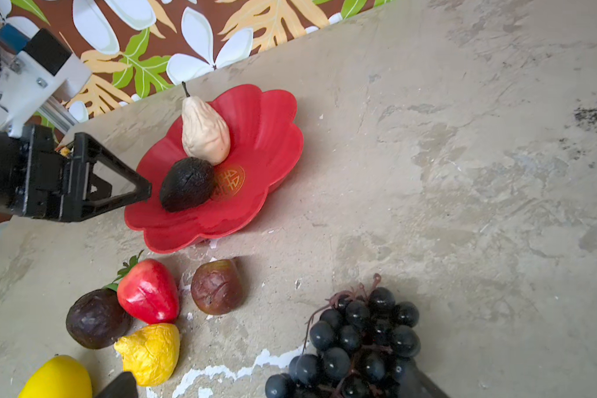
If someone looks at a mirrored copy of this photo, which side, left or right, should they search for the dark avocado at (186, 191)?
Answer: Right
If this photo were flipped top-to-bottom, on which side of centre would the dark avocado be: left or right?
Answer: Left
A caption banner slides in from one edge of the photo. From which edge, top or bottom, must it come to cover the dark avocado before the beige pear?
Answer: Bottom
